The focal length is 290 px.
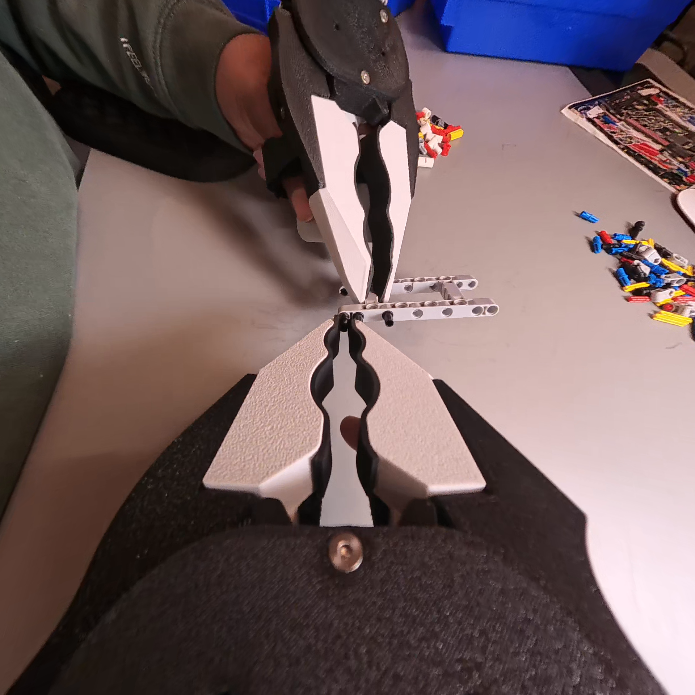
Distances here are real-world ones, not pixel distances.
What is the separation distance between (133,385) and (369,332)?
5.84 inches

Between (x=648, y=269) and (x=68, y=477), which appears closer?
(x=68, y=477)

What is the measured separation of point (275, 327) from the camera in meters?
0.20

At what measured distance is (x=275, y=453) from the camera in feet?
0.23

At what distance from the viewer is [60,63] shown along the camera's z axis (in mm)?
218

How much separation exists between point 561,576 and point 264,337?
176mm

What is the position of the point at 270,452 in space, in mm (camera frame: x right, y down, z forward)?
(-19, 25, 71)

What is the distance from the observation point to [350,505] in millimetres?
157

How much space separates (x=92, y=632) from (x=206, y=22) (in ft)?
0.96

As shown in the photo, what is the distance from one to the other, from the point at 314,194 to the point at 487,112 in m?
0.32

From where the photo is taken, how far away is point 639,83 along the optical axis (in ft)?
1.31

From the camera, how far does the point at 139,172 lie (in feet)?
0.80

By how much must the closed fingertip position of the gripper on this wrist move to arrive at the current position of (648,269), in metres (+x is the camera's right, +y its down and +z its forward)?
(0.250, -0.050, 0.090)

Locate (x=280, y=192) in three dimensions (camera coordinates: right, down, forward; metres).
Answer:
(-0.042, -0.096, 0.181)

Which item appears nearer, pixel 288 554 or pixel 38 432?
pixel 288 554

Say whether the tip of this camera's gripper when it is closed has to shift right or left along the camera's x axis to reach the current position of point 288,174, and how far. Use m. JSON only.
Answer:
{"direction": "left", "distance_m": 0.032}

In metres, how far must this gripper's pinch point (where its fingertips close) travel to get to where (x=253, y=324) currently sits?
0.08

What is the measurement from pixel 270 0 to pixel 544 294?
0.39m

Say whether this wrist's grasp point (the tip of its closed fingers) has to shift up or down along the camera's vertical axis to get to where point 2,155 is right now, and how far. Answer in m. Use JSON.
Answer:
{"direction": "up", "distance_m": 0.097}

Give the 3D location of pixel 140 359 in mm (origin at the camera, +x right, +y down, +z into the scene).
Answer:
(-127, 8, 179)

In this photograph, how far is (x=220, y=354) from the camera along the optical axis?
0.609 feet

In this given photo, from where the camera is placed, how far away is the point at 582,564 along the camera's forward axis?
0.05 m

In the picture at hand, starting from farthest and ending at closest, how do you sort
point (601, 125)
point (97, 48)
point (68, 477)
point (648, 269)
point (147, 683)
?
1. point (601, 125)
2. point (648, 269)
3. point (97, 48)
4. point (68, 477)
5. point (147, 683)

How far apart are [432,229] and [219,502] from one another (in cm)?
25.0

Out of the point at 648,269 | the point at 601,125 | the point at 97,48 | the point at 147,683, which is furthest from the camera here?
the point at 601,125

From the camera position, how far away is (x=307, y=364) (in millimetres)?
100

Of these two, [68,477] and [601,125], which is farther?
[601,125]
